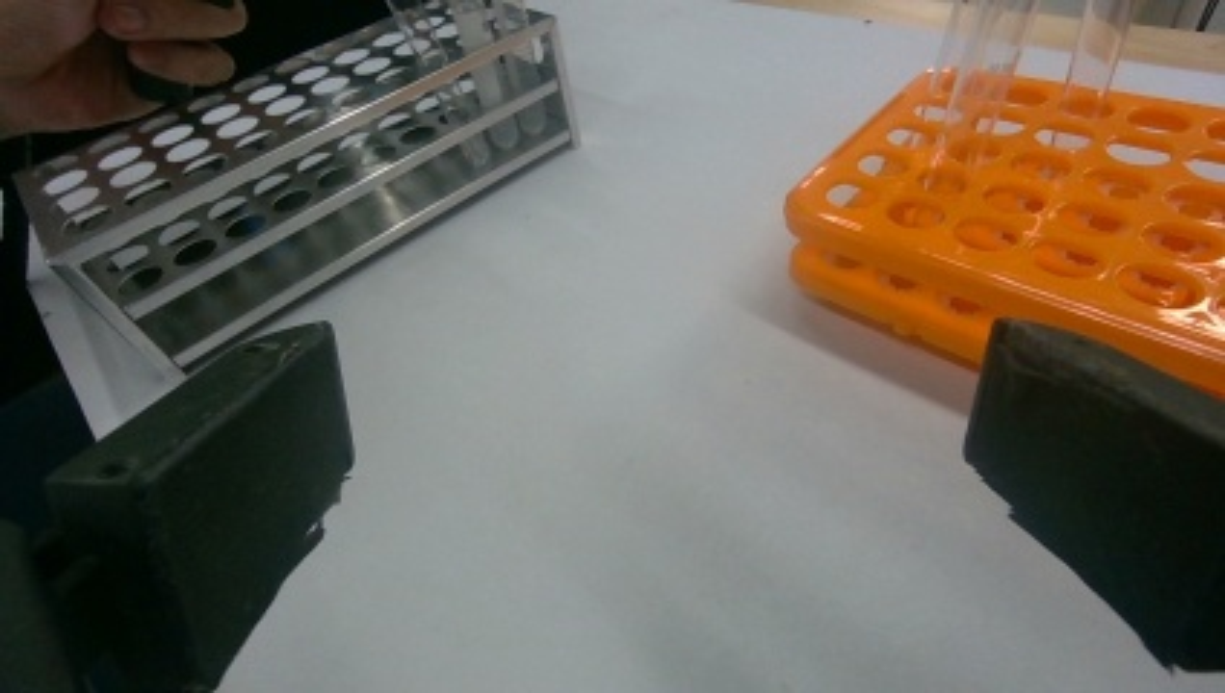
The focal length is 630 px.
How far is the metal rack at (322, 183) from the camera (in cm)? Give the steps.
Actual span ≈ 24.0 cm
Opposite edges: (71, 285), (561, 71)
Span in the image = √((561 − 71)² + (285 − 71)²) = 535 px
Depth = focal length × actual span / span in the image = 630 × 24.0 / 535 = 28.3 cm
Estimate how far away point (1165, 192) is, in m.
0.194
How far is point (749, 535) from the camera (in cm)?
19.0
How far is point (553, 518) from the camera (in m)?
0.205
